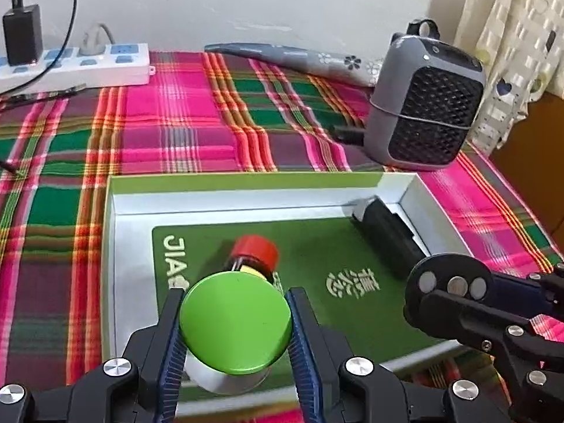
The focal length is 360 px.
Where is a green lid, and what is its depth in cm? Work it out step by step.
Location: (235, 323)
Edge pixels: (180, 323), (290, 323)
Apparent span = 290 - 180 = 110 px
True span ≈ 3.3 cm
Depth = focal length · true span / apparent span = 360 · 3.3 / 110 = 10.8 cm
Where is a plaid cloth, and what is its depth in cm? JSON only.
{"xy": [2, 247], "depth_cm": 20.2}
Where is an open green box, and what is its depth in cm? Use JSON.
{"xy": [252, 183], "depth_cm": 24.1}
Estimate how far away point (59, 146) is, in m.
0.280
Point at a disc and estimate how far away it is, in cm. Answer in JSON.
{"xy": [439, 294], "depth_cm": 13.5}
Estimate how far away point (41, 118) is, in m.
0.311
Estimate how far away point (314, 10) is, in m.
0.585
